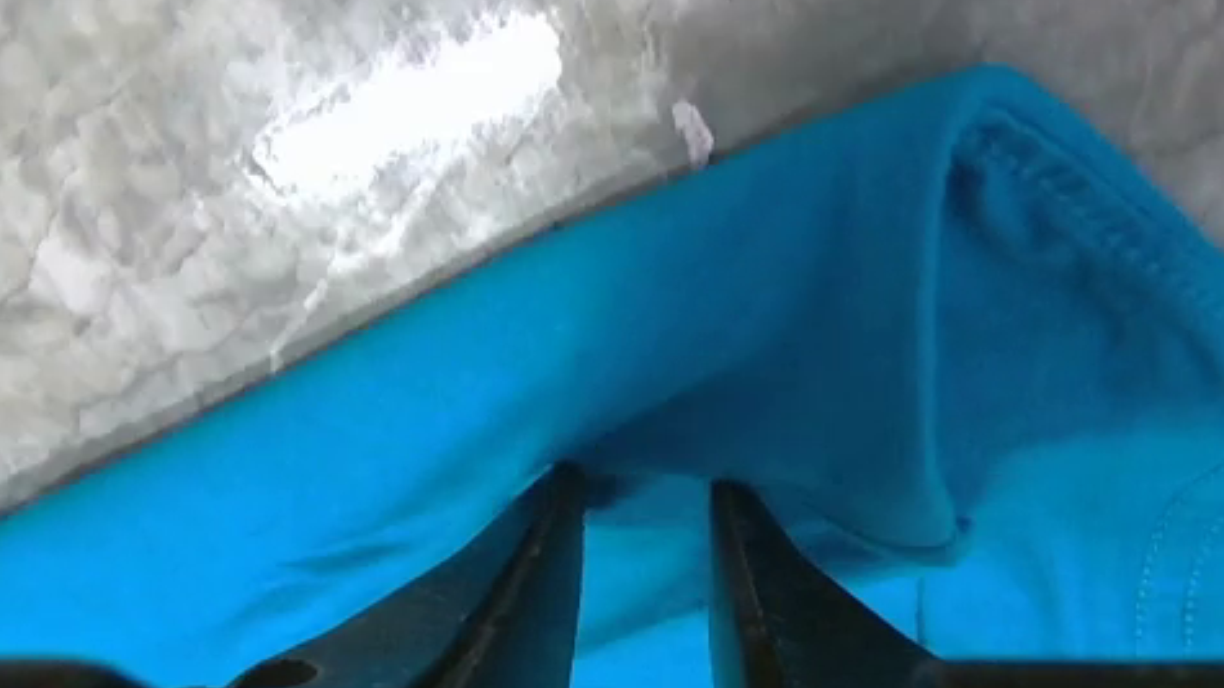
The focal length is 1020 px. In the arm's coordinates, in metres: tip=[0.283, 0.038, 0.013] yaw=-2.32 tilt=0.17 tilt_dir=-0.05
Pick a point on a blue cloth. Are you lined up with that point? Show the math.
Blue cloth: pixel (923, 318)
Spot straight below the gripper: (641, 491)
Error right in the image ≈ 0.035 m
Error up in the image ≈ 0.036 m
Image right, in the arm's axes = (cos(yaw), sin(yaw)) = (cos(-2.32), sin(-2.32)) = (-0.681, -0.732)
Image up, in the arm's axes = (-sin(yaw), cos(yaw)) = (0.732, -0.681)
Move = error right · image right + error up · image up = 0.035 · (-0.681, -0.732) + 0.036 · (0.732, -0.681) = (0.003, -0.050) m
Goal = tip + move = (0.283, 0.038) + (0.003, -0.050) = (0.286, -0.012) m
Length of the move = √(0.003² + (-0.050)²) = 0.050 m
Lined up (within 0.02 m)? 0.050 ≥ 0.02, so no
